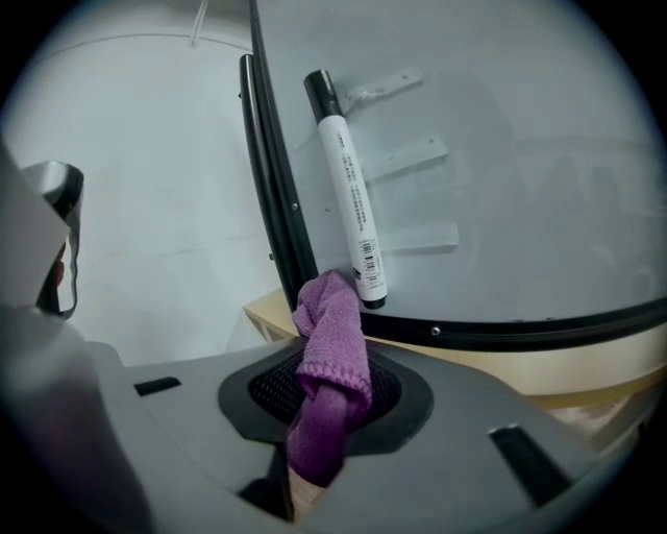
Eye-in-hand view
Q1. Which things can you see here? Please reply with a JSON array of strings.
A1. ["marker", "purple cloth", "black-framed board", "grey gripper"]

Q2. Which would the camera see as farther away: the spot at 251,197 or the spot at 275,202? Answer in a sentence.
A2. The spot at 251,197, it's more distant.

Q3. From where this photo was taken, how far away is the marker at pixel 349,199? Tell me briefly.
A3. Roughly 0.079 metres.

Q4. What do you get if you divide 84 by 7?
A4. 12

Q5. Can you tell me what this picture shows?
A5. A wrist or gripper camera view shows a purple cloth at the gripper, next to a black-and-white marker in front of a pale, black-framed board.

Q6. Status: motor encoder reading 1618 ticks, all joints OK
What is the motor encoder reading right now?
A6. 1618 ticks

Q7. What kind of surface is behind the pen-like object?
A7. A glossy whitish-grey board with a black frame

